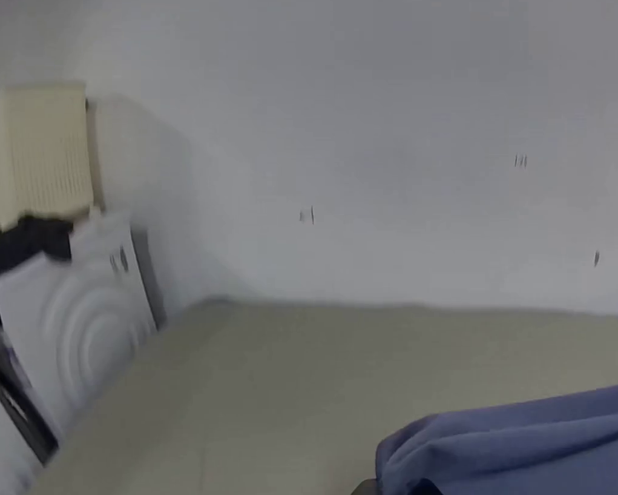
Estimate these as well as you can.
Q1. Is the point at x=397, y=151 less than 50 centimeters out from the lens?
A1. No.

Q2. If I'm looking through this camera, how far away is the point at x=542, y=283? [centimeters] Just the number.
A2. 94.8

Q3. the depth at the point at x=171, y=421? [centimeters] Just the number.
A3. 64.9

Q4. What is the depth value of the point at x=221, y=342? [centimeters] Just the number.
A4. 95.5

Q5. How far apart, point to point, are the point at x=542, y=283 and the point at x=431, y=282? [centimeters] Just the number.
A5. 38.5

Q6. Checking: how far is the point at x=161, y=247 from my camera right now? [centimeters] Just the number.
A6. 123.6

